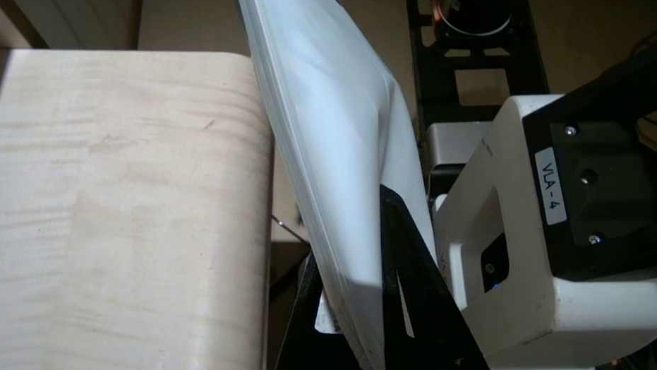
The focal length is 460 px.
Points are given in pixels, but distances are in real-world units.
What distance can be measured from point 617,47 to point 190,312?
1535mm

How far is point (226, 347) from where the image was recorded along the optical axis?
0.29 meters

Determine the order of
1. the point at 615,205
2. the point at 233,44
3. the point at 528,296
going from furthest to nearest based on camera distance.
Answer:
the point at 233,44
the point at 528,296
the point at 615,205

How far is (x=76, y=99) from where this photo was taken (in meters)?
0.35

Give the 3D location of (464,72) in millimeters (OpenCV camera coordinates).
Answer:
(160, -132, 549)

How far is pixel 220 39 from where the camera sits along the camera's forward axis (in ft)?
4.38

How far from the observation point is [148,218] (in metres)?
0.32

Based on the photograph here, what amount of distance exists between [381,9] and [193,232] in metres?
1.22

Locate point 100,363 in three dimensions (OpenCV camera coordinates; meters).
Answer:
(-0.141, 0.110, 0.275)

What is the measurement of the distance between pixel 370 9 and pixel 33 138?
1193 millimetres

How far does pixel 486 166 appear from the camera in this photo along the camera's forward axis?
313 millimetres

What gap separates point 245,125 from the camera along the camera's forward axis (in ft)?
1.16

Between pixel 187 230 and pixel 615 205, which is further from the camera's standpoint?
pixel 187 230

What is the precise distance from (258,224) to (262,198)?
0.82 inches

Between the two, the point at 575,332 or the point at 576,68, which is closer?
the point at 575,332

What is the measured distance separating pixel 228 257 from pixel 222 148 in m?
0.08

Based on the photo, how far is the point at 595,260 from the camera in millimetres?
206

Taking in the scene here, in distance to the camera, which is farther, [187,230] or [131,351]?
[187,230]

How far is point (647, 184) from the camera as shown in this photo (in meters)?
0.22

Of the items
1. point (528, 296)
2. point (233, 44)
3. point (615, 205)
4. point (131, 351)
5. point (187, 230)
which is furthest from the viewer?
point (233, 44)

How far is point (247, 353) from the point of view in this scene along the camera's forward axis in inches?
11.43

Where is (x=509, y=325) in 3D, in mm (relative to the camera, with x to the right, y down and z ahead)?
(110, 85, 274)

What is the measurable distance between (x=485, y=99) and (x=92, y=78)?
1.326 feet
